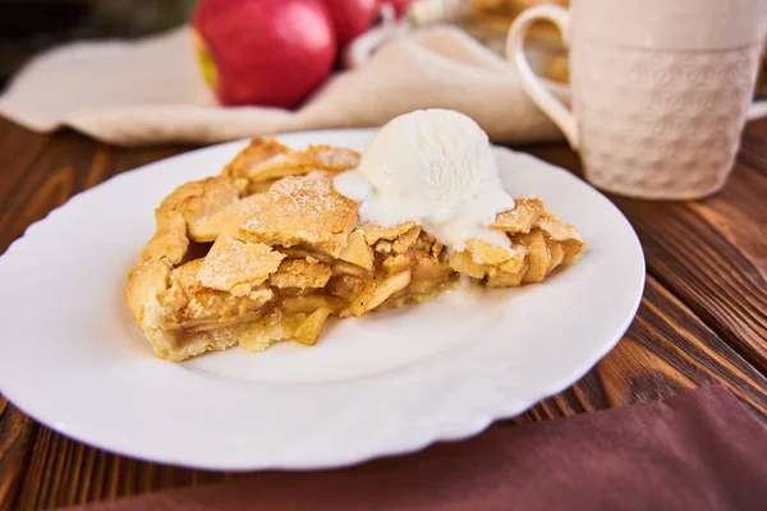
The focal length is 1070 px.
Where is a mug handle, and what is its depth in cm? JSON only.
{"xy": [528, 73], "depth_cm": 41.1}
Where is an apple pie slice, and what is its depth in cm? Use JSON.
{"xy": [304, 257], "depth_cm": 32.4}
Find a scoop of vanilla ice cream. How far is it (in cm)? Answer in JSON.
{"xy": [430, 178], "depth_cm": 33.1}
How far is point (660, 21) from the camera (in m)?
0.351
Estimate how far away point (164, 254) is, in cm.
31.7
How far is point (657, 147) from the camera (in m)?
0.375
